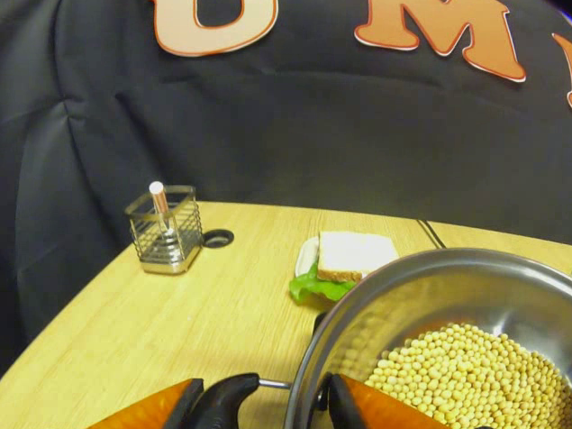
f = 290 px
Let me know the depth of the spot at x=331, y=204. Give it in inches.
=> It's 23.8 inches away.
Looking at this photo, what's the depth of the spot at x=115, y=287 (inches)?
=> Its depth is about 11.6 inches.
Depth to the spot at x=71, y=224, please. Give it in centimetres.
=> Approximately 47.3 centimetres.
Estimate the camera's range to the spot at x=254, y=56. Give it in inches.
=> Its depth is about 18.5 inches.
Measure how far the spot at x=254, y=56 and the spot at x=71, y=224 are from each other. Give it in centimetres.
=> 53.0 centimetres or so.
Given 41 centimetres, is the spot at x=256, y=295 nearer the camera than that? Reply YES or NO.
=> YES
